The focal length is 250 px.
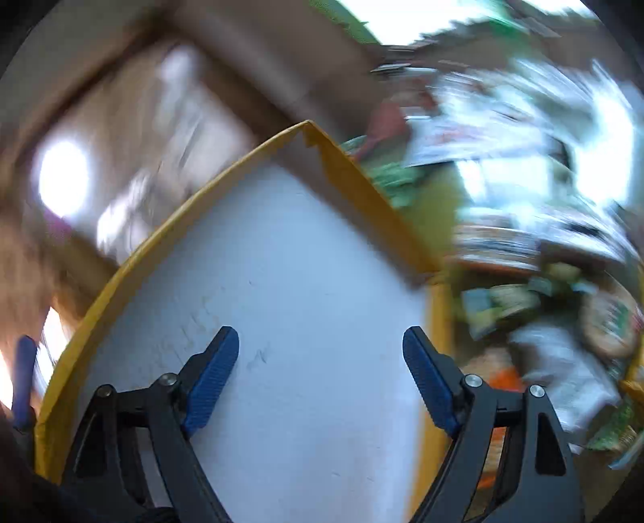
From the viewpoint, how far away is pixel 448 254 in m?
0.294

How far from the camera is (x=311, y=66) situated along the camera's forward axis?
1.323m

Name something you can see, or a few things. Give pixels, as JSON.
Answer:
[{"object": "box", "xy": [281, 281]}]

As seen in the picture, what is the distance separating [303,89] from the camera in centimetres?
152.1

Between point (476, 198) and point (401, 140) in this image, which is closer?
point (476, 198)

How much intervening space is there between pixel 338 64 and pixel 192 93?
3.404 ft

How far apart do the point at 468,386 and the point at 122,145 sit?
1776 mm

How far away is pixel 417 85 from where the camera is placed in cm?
54.2

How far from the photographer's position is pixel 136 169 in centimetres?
109.5

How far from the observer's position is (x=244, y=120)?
4.712 ft

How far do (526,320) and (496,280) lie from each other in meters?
0.067

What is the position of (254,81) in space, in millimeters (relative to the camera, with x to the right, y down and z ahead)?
(-468, -1325, 1369)

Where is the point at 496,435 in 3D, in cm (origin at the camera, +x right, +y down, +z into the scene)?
(13.9, 13.4, 12.2)

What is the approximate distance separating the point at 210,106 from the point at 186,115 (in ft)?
0.636

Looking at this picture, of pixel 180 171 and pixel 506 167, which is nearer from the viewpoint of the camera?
pixel 506 167

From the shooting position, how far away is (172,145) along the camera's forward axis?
4.008ft

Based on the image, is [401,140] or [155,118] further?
[155,118]

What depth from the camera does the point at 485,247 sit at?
23.1 centimetres
